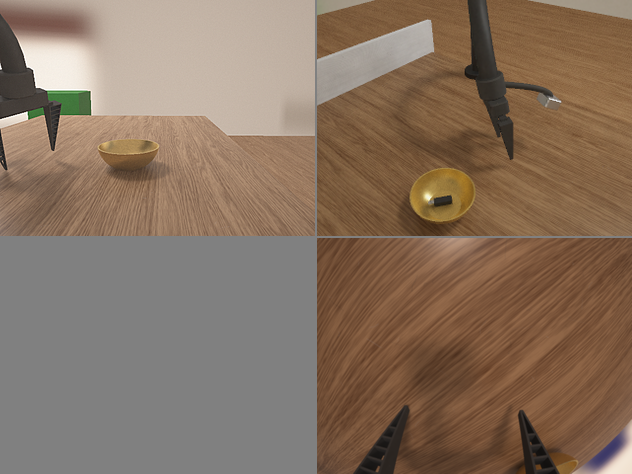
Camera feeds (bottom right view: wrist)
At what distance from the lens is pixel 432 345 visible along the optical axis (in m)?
0.118

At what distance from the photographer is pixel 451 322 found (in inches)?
4.47

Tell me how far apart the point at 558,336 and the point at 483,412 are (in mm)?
102

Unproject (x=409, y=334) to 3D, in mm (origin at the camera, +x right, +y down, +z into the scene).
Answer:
(-49, -16, 111)

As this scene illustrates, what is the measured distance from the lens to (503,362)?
13.4 cm

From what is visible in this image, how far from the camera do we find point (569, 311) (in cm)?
12.6

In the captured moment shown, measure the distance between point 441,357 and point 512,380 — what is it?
0.221 feet

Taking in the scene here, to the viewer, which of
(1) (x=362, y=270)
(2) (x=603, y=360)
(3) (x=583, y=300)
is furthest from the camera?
(2) (x=603, y=360)

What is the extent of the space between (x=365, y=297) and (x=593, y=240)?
0.217m

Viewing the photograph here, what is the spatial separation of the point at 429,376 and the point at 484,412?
0.219ft

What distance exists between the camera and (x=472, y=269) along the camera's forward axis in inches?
3.97

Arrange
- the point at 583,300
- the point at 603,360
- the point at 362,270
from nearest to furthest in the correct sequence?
the point at 362,270 < the point at 583,300 < the point at 603,360

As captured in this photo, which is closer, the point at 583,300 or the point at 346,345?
the point at 346,345

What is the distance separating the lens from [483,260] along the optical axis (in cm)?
10.0

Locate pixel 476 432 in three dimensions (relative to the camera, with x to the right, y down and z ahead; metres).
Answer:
(0.002, 0.084, 0.162)

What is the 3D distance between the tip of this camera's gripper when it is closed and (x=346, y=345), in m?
0.116

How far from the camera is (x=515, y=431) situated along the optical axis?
174mm

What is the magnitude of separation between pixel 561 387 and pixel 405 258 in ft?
0.633

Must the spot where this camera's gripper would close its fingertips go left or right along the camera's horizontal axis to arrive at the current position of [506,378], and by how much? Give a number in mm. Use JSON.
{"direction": "right", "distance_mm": 40}

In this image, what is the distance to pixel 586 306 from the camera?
0.415 ft

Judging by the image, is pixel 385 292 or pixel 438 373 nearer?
pixel 385 292

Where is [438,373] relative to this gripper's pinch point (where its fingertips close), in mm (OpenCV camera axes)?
(-19, -35, -5)

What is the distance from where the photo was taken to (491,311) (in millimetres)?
115

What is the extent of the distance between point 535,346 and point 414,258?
12.0 centimetres

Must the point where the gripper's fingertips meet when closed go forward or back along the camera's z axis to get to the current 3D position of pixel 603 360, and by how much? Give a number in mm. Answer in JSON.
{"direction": "forward", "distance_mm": 28}

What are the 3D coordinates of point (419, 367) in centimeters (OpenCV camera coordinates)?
(-4.4, 0.9, 12.2)

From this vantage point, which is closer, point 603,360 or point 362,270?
point 362,270
